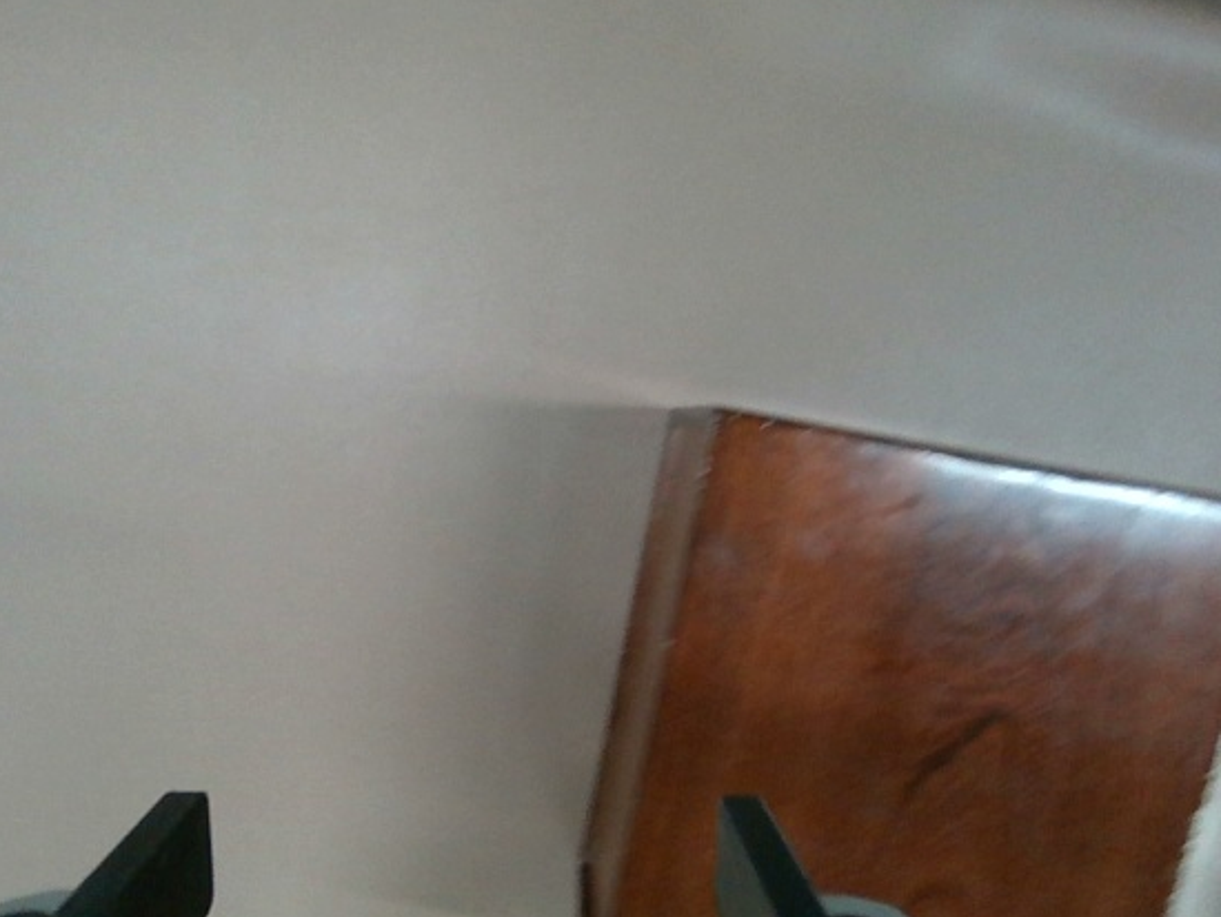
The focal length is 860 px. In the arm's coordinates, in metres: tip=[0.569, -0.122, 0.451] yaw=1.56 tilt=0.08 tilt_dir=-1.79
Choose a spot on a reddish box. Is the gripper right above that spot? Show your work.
Reddish box: at (909, 727)
Where the gripper would land: (553, 556)
Offset right in the picture: about 0.175 m
Offset up in the picture: about -0.057 m
Picture right, in the arm's axes = (cos(yaw), sin(yaw)) = (cos(1.56), sin(1.56)) = (0.011, 1.000)
Picture up, in the arm's axes = (-sin(yaw), cos(yaw)) = (-1.000, 0.011)
Move = offset right * picture right + offset up * picture up = 0.175 * (0.011, 1.000) + (-0.057) * (-1.000, 0.011) = (0.059, 0.174) m
Goal = tip + move = (0.569, -0.122) + (0.059, 0.174) = (0.628, 0.052) m
Distance to move = sqrt(0.059^2 + 0.174^2) = 0.184 m
Lined up (within 0.02 m)? 0.184 >= 0.02, so no
